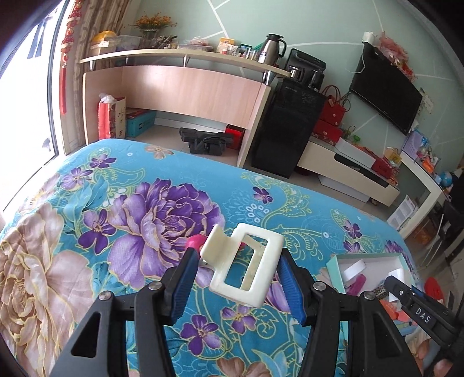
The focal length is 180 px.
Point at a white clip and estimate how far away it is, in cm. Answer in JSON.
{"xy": [219, 249], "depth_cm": 10.9}
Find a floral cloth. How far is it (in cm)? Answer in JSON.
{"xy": [115, 219], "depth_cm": 22.9}
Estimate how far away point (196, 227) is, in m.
0.274
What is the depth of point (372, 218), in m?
0.439
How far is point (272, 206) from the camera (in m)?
0.351
